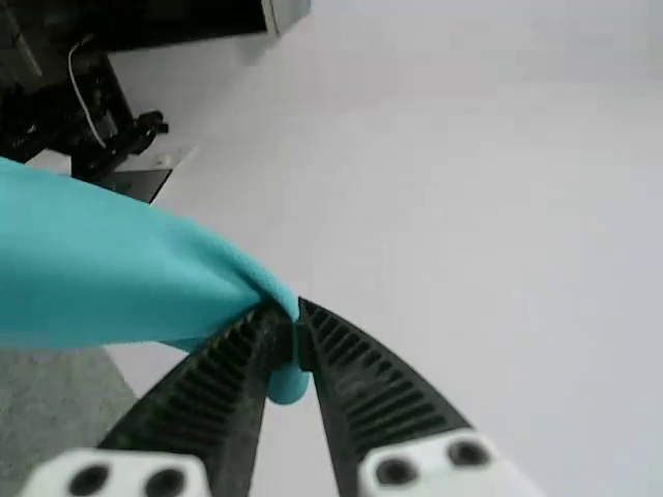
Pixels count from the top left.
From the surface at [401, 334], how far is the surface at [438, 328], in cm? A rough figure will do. Approx. 5 centimeters.
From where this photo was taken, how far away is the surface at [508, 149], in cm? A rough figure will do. Approx. 93 centimeters.
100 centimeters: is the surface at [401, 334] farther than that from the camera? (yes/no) No.
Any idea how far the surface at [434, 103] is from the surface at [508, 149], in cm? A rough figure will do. Approx. 27 centimeters.
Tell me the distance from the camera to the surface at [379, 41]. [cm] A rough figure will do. Approx. 114 centimeters.
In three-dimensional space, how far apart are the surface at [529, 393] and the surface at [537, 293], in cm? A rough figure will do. Approx. 16 centimeters.
